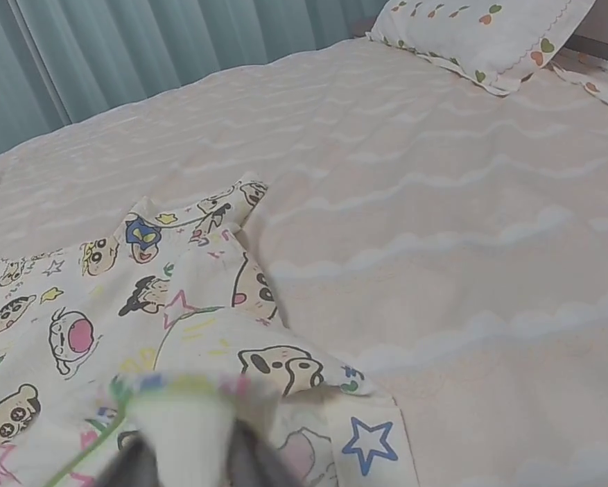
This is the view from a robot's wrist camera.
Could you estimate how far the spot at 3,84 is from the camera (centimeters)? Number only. 120.0
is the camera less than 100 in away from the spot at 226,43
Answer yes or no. Yes.
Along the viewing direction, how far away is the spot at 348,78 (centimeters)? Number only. 67.3
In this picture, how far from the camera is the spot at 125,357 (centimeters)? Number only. 20.1
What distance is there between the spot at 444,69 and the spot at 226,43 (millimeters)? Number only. 1037
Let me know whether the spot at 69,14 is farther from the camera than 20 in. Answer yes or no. Yes.
